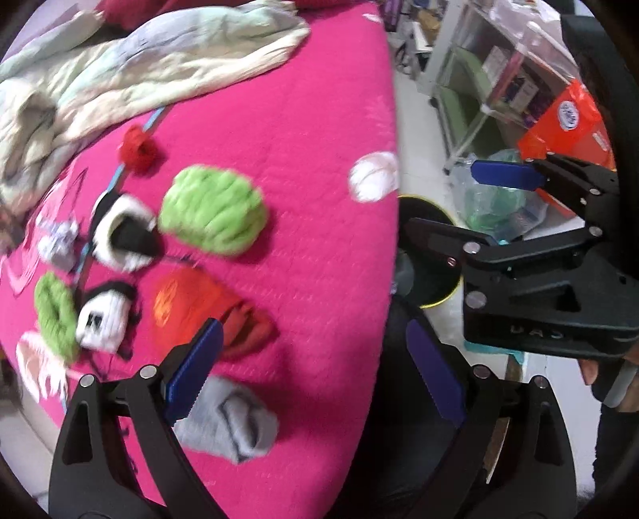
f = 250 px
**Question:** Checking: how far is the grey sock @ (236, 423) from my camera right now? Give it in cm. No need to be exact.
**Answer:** about 12 cm

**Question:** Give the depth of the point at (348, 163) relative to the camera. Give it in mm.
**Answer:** about 241 mm

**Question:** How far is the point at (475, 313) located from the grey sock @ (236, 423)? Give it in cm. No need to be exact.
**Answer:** about 15 cm

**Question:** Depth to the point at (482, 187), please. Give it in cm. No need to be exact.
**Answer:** about 58 cm

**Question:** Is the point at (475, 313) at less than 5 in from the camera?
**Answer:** yes

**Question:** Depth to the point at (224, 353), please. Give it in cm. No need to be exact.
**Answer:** about 15 cm

